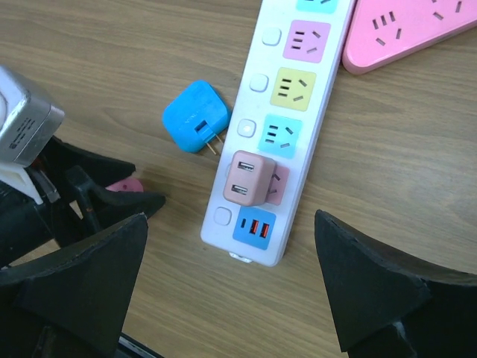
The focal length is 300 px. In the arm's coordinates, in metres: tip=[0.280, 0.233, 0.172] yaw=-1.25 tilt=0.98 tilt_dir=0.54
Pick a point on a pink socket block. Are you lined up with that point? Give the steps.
Pink socket block: pixel (403, 33)
Going straight down, the gripper lands at: (277, 211)
Offset right in the image ≈ 0.105 m
Offset up in the image ≈ 0.137 m
Image right, in the arm's axes = (cos(yaw), sin(yaw)) = (cos(-1.25), sin(-1.25)) = (0.315, -0.949)
Image up, in the arm's axes = (-sin(yaw), cos(yaw)) = (0.949, 0.315)
Move = offset right × image right + offset up × image up = 0.105 × (0.315, -0.949) + 0.137 × (0.949, 0.315) = (0.163, -0.056) m
New position = tip + move = (0.280, 0.233) + (0.163, -0.056) = (0.443, 0.177) m
Length of the move = √(0.163² + (-0.056)²) = 0.172 m
Lined up (within 0.02 m)? 0.172 ≥ 0.02, so no
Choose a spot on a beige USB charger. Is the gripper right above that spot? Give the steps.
Beige USB charger: pixel (249, 177)
Going straight down, the gripper lands at: (277, 211)
Offset right in the image ≈ -0.010 m
Offset up in the image ≈ 0.027 m
Image right, in the arm's axes = (cos(yaw), sin(yaw)) = (cos(-1.25), sin(-1.25)) = (0.315, -0.949)
Image up, in the arm's axes = (-sin(yaw), cos(yaw)) = (0.949, 0.315)
Move = offset right × image right + offset up × image up = -0.010 × (0.315, -0.949) + 0.027 × (0.949, 0.315) = (0.022, 0.018) m
New position = tip + move = (0.280, 0.233) + (0.022, 0.018) = (0.302, 0.251) m
Length of the move = √(0.022² + 0.018²) = 0.028 m
Lined up (within 0.02 m)? 0.028 ≥ 0.02, so no
